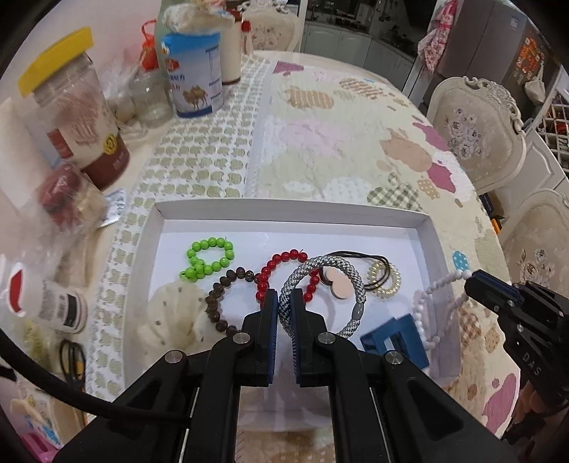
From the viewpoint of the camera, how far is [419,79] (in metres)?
1.273

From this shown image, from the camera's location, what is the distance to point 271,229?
239 millimetres

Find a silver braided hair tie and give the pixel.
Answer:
[341, 271]

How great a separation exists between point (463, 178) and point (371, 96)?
0.309 meters

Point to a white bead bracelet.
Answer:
(426, 306)

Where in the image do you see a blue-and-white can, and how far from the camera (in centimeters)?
(194, 71), 25.6 centimeters

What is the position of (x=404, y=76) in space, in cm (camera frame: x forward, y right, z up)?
(152.4, 122.9, 166.8)

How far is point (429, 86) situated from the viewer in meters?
1.195

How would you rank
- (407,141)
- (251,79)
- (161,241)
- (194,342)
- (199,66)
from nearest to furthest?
(194,342), (161,241), (199,66), (407,141), (251,79)

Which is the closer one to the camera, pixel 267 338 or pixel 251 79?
pixel 267 338

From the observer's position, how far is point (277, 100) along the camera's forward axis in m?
0.377

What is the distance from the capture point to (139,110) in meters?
0.293

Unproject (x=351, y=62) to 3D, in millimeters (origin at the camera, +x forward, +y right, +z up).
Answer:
(2235, 949, 2493)

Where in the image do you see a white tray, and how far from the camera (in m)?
(292, 208), 0.230 m

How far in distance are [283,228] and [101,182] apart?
290mm

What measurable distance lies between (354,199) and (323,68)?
0.536 metres

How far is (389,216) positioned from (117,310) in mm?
332

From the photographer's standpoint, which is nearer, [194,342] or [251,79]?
[194,342]

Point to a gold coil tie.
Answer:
(386,281)

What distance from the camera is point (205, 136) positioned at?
1.017 ft

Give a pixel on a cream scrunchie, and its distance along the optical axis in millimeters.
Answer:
(174, 316), 152 millimeters

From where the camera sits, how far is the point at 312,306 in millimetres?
204

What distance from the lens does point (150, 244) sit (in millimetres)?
204
